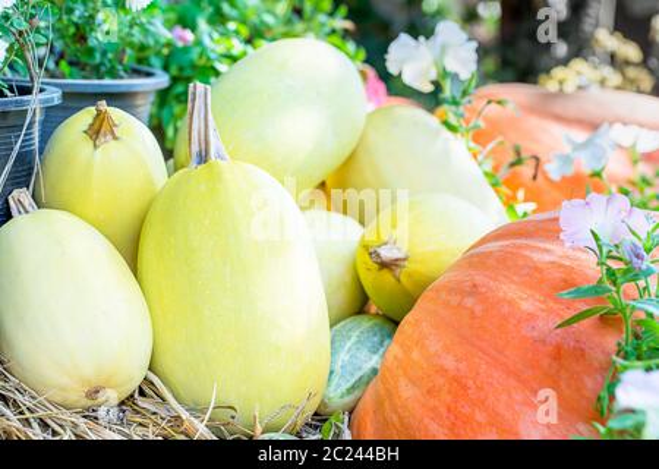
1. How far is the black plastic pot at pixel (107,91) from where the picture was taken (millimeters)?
roughly 1315 millimeters
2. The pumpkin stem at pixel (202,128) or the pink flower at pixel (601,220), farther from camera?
the pumpkin stem
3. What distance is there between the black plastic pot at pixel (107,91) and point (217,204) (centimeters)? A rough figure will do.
roughly 29 centimeters
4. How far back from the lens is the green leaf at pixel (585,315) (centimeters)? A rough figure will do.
roughly 96 centimeters
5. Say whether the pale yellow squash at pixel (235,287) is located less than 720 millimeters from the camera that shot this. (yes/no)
no
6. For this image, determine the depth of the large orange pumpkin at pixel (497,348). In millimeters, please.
roughly 1013 millimeters
